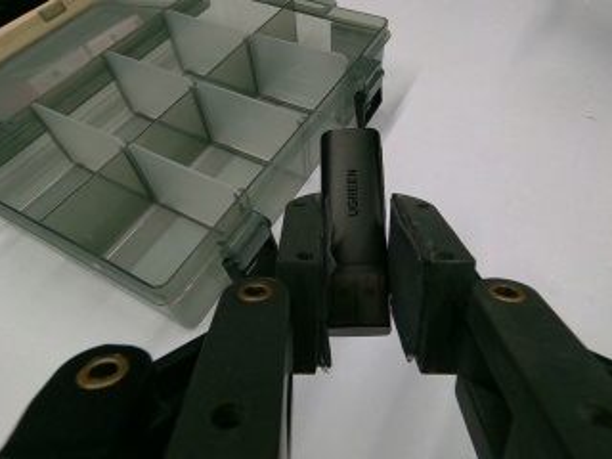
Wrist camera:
I'd like the distance from the camera to the latch seen at (243, 238). -> 6.6 inches.
Which is at less depth: the small black adapter seen at (354, 224) or the spot at pixel (113, 180)? -> The small black adapter seen at (354, 224).
Report the depth value at the spot at pixel (306, 58). -> 8.7 inches.
Depth estimate for the spot at pixel (444, 383), please. -> 6.2 inches.
